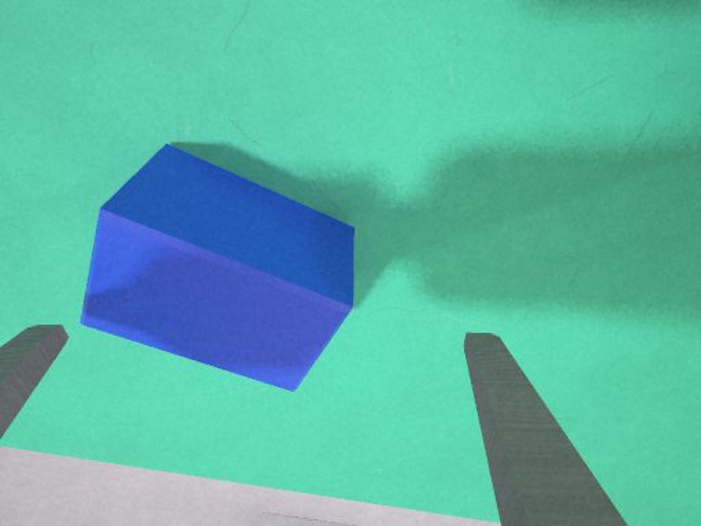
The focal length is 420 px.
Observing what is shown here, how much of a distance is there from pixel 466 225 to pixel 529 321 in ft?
0.166

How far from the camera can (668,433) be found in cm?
19.6

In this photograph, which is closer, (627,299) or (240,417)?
(627,299)

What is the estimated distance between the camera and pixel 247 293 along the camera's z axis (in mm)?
96

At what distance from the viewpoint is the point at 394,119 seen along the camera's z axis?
4.39 inches

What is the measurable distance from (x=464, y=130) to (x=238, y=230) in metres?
0.065

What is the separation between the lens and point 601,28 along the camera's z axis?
0.098m

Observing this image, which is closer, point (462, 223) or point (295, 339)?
point (295, 339)

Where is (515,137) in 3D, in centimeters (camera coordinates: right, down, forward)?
(4.5, -3.4, 11.4)

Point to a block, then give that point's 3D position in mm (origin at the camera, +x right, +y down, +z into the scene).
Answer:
(219, 270), at (-29, 2, 92)

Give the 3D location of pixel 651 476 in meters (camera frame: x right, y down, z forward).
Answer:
(0.157, 0.111, 0.219)

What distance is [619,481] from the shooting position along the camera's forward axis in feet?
0.730

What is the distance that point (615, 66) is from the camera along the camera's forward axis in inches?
4.06

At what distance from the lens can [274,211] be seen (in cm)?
11.5

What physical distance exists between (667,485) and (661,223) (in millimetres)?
178

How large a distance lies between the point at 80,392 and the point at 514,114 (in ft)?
0.662

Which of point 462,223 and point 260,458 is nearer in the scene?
point 462,223

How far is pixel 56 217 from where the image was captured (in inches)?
5.14
